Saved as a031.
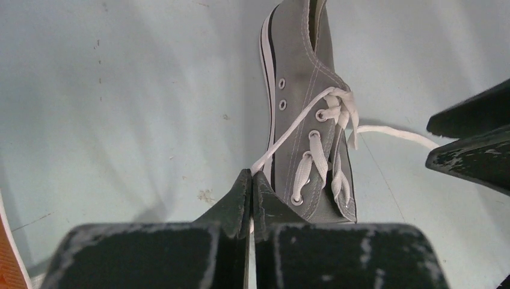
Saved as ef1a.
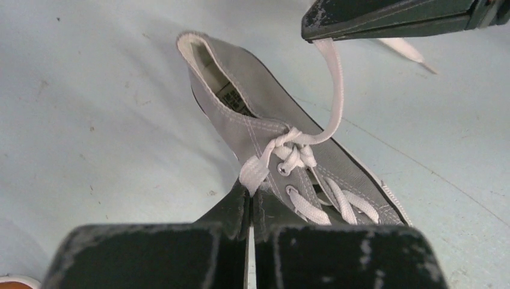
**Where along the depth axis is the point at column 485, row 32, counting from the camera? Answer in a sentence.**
The distance between the lens and the point at column 485, row 32 is 0.220 metres.

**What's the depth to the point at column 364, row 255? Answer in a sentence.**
The point at column 364, row 255 lies at roughly 0.032 metres from the camera.

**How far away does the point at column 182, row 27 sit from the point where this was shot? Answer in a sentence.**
Along the camera's viewing axis, the point at column 182, row 27 is 0.248 metres out.

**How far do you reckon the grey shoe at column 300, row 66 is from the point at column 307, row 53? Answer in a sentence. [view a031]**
In the real scene, the grey shoe at column 300, row 66 and the point at column 307, row 53 are separated by 0.010 metres, point to point.

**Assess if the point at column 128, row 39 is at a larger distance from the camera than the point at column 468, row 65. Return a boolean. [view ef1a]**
true

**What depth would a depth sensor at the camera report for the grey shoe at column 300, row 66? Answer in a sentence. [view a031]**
Measured from the camera, the grey shoe at column 300, row 66 is 0.197 metres away.

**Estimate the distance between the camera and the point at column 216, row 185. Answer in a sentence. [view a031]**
The z-distance from the camera to the point at column 216, row 185 is 0.223 metres.

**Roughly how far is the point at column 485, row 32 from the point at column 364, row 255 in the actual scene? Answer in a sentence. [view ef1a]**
In the real scene, the point at column 485, row 32 and the point at column 364, row 255 are separated by 0.284 metres, point to point.

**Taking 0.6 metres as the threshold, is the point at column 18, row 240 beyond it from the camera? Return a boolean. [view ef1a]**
false

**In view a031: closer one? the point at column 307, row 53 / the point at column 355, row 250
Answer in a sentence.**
Of the point at column 307, row 53 and the point at column 355, row 250, the camera is closer to the point at column 355, row 250.

